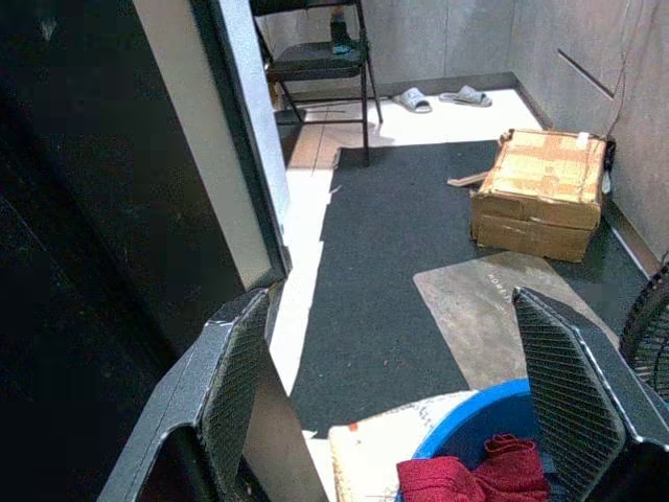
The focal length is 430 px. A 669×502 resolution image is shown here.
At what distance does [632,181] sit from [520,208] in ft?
1.043

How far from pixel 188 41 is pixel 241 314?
88.8 cm

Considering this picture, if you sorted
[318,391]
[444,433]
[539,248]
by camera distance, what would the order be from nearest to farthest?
[444,433] → [318,391] → [539,248]

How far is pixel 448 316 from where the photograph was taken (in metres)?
1.058

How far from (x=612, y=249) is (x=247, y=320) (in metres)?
1.350

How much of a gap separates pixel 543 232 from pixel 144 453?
1193 millimetres

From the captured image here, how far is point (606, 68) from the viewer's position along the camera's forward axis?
3.975ft

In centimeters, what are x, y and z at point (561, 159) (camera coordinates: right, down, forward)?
(61.3, -25.0, 117.1)

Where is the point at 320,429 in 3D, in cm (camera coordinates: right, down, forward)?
(-4.0, 37.2, 88.3)

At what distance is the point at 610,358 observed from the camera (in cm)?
7.9

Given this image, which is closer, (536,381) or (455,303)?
(536,381)

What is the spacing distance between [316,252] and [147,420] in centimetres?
123.8

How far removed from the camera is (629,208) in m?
1.140

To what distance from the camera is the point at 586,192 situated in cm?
105.7

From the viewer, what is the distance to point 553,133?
1.253 metres

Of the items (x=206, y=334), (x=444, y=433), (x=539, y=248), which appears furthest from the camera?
(x=539, y=248)

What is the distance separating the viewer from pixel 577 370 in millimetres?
81

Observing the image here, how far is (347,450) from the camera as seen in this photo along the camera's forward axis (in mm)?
648

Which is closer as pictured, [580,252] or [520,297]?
[520,297]

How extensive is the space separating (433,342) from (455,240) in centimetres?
38.9

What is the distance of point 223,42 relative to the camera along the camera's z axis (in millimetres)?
883

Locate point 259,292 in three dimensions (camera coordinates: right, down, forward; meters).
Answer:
(-0.021, 0.011, 0.114)

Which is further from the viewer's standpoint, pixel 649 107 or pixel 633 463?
pixel 649 107
